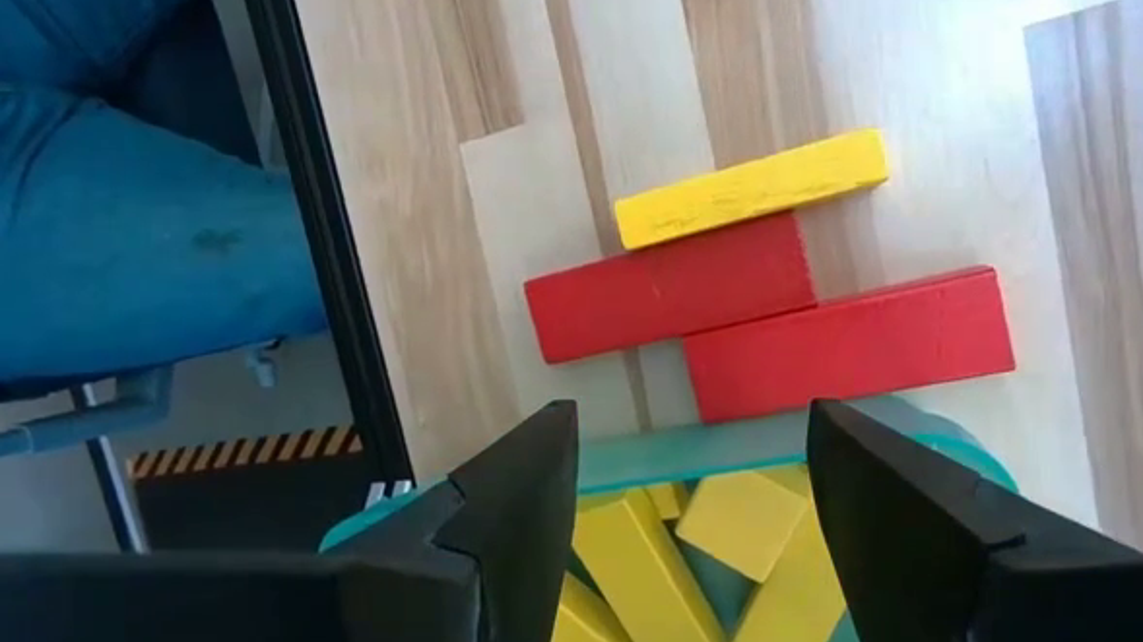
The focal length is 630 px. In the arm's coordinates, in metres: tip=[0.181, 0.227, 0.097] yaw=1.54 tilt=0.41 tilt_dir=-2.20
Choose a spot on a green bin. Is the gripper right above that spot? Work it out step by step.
Green bin: pixel (728, 452)
Going straight down, the gripper lands at: (762, 349)
Gap right in the picture ~ -0.002 m
Gap up in the picture ~ -0.021 m
Picture right, in the arm's axes = (cos(yaw), sin(yaw)) = (cos(1.54), sin(1.54)) = (0.031, 1.000)
Picture up, in the arm's axes = (-sin(yaw), cos(yaw)) = (-1.000, 0.031)
Move = gap right * picture right + gap up * picture up = -0.002 * (0.031, 1.000) + (-0.021) * (-1.000, 0.031) = (0.021, -0.003) m
Goal = tip + move = (0.181, 0.227) + (0.021, -0.003) = (0.202, 0.224) m
Distance to move = sqrt(0.021**2 + (-0.003)**2) = 0.021 m
Lined up (within 0.02 m)? 0.021 >= 0.02, so no
